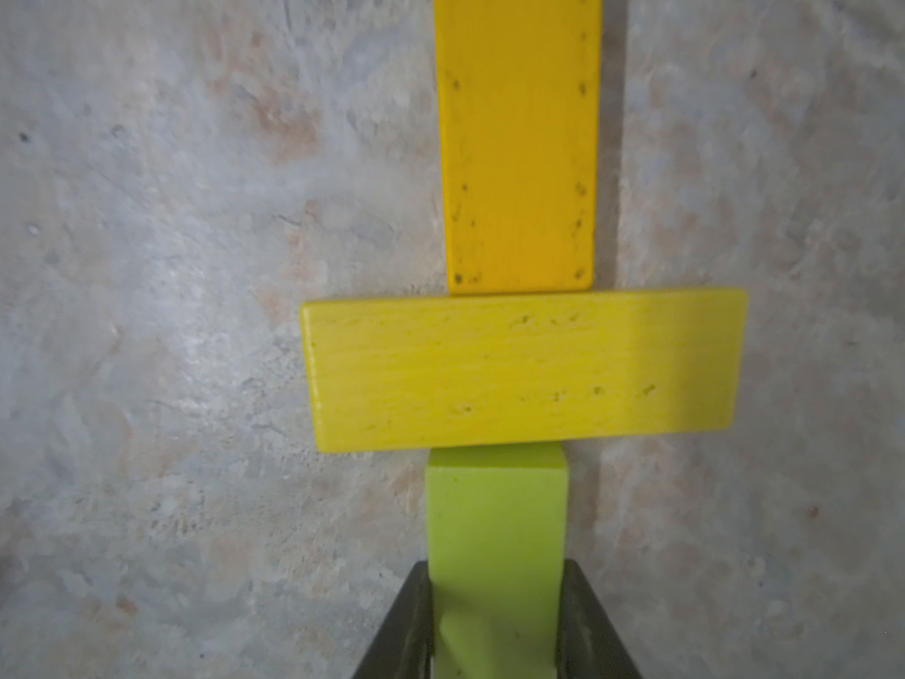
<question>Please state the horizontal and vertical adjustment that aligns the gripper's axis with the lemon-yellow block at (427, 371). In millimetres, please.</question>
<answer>left 14 mm, then up 50 mm</answer>
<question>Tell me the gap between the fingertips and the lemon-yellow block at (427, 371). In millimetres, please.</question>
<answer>53 mm</answer>
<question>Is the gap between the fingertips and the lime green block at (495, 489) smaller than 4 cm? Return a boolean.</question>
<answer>true</answer>
